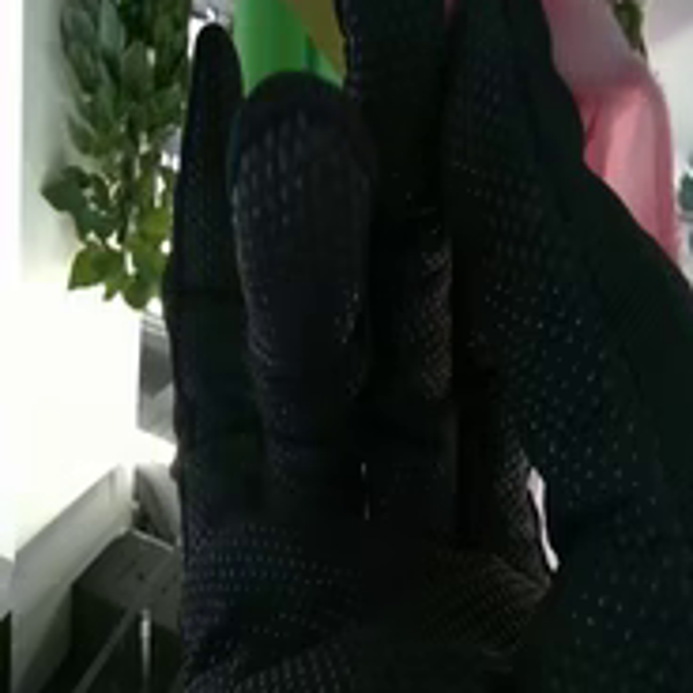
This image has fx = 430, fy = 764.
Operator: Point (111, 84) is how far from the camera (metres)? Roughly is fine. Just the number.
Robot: 2.27
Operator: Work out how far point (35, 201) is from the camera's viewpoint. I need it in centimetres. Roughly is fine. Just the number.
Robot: 215
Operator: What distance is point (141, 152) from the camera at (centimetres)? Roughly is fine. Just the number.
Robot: 245
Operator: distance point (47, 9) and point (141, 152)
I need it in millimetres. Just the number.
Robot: 548
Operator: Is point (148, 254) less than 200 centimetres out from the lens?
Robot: No.
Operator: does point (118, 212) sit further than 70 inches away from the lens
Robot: Yes.
